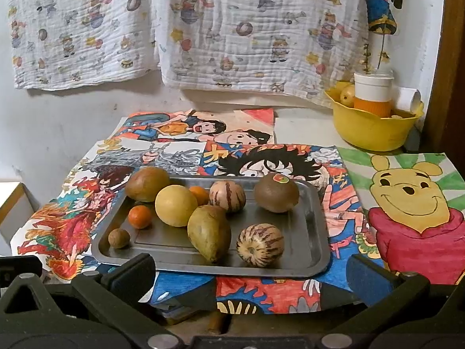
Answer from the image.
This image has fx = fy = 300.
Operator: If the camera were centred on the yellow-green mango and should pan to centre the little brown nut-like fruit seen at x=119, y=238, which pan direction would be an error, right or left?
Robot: Right
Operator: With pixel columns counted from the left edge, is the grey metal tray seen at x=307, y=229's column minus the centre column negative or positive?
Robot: Positive
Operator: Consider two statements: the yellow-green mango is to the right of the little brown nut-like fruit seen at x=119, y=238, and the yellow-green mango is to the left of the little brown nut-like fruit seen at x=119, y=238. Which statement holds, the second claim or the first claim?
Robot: The first claim
